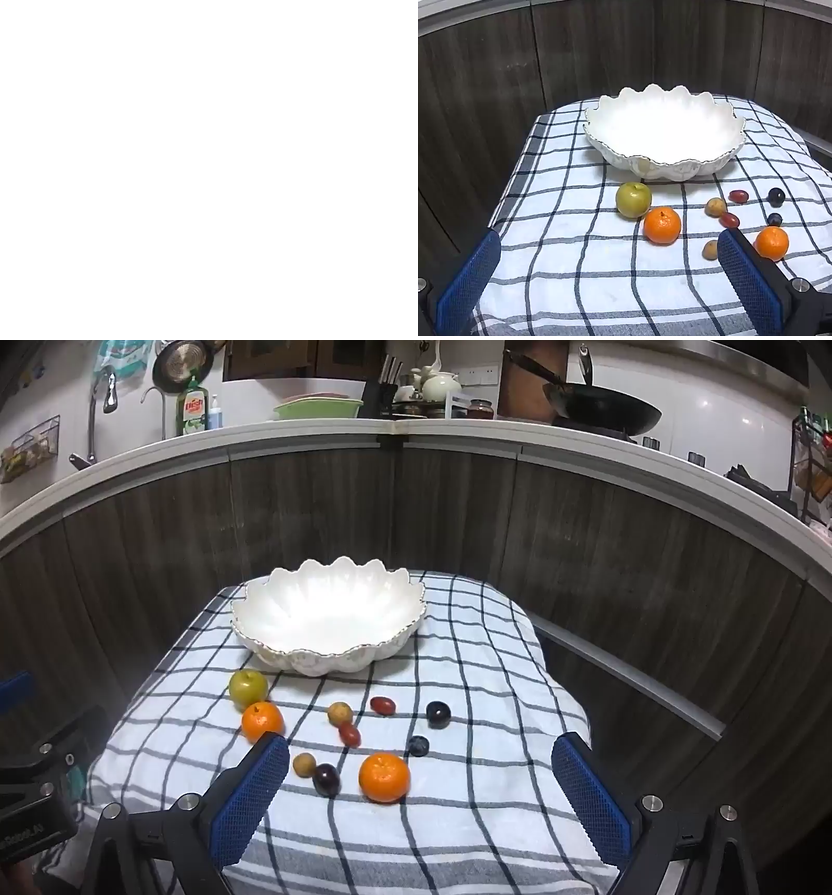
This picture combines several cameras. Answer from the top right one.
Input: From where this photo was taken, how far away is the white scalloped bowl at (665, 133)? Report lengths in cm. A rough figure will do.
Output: 52
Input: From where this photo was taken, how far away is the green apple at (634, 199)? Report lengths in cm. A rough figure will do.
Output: 33
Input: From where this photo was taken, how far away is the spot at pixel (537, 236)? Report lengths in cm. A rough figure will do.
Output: 33
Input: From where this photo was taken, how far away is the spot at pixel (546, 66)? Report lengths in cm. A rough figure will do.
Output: 62
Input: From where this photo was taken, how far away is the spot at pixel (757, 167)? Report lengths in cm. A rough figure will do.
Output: 43
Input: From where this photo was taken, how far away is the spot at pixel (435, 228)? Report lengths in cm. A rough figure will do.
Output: 56
